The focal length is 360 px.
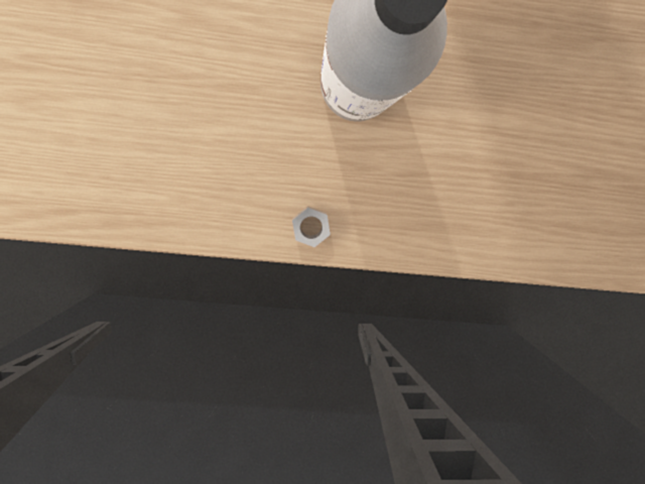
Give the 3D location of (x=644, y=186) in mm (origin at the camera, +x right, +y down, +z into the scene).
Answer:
(313, -54, 345)

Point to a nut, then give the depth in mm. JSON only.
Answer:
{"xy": [315, 237], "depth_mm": 327}

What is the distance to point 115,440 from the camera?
1.766ft

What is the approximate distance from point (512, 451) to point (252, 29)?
2.358ft

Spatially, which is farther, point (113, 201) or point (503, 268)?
point (503, 268)

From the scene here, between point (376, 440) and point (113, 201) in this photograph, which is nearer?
point (113, 201)

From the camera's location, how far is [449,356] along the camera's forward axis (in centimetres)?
90.2

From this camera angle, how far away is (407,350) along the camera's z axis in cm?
91.1

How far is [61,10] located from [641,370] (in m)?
1.691

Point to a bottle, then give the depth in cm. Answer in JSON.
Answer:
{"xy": [379, 52], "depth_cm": 17.8}

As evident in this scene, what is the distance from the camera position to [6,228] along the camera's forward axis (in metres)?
0.329

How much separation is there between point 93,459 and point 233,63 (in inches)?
21.98

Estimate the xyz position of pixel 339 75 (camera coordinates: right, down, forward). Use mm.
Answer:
(10, -98, 209)

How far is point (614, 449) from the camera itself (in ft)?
2.062

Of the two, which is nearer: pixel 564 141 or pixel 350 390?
pixel 564 141

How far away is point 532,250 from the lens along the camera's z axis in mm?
354

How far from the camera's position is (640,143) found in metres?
0.336

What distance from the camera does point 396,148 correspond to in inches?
12.91

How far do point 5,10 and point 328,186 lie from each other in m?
0.303
